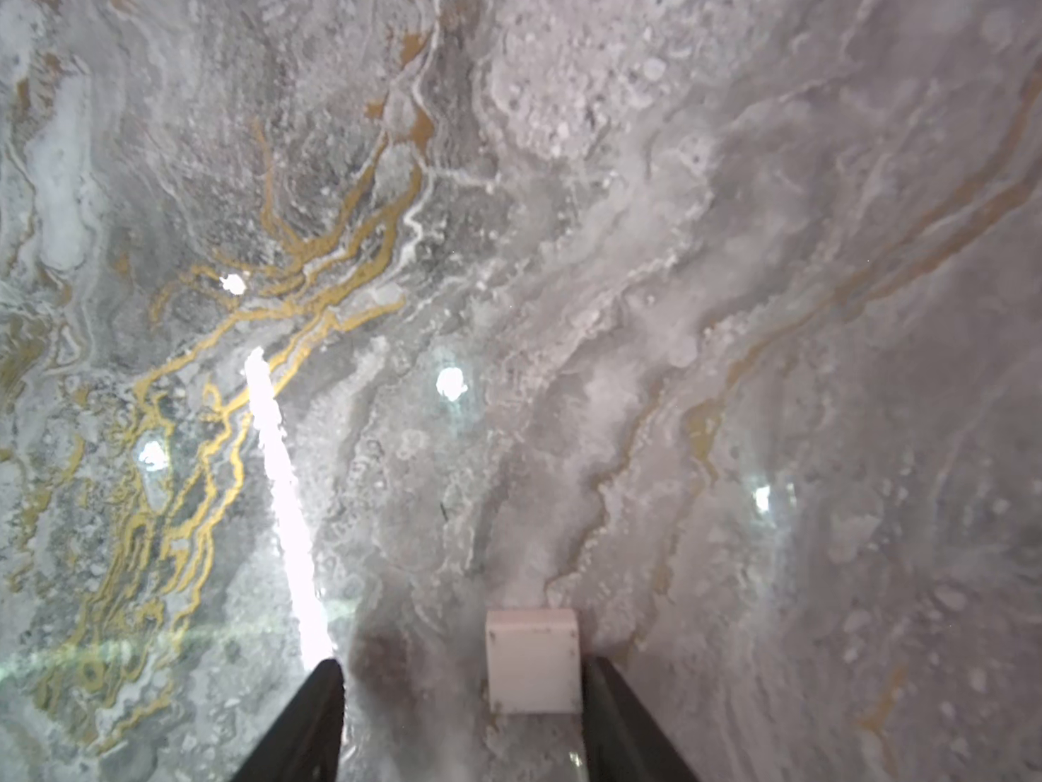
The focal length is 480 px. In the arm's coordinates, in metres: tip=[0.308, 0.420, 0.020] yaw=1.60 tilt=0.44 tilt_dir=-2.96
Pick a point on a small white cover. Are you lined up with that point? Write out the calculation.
Small white cover: pixel (529, 662)
Going straight down, the gripper lands at: (461, 673)
Offset right in the picture ≈ 0.014 m
Offset up in the picture ≈ 0.004 m
Picture right, in the arm's axes = (cos(yaw), sin(yaw)) = (cos(1.60), sin(1.60)) = (-0.029, 1.000)
Picture up, in the arm's axes = (-sin(yaw), cos(yaw)) = (-1.000, -0.029)
Move = offset right · picture right + offset up · picture up = 0.014 · (-0.029, 1.000) + 0.004 · (-1.000, -0.029) = (-0.004, 0.014) m
Target = tip + move = (0.308, 0.420) + (-0.004, 0.014) = (0.304, 0.434) m
Length of the move = √((-0.004)² + 0.014²) = 0.015 m
Lined up (within 0.02 m)? 0.015 < 0.02, so yes
